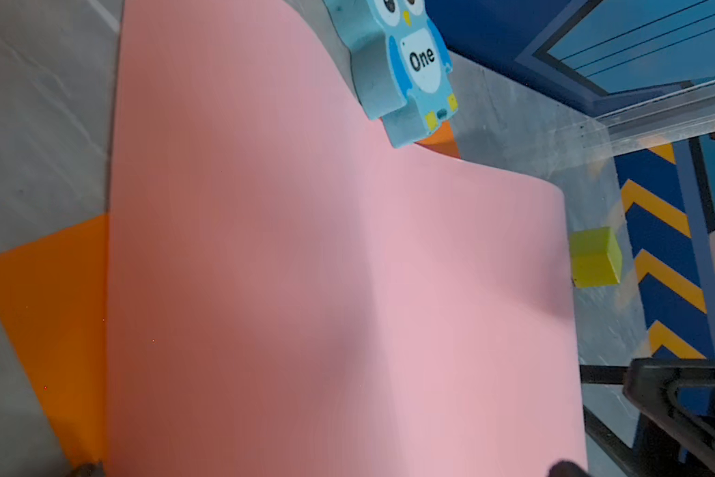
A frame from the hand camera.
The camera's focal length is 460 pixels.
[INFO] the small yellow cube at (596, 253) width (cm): 3
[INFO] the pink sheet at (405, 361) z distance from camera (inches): 7
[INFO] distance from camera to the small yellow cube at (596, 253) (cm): 33
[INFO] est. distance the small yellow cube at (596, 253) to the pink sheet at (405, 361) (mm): 226
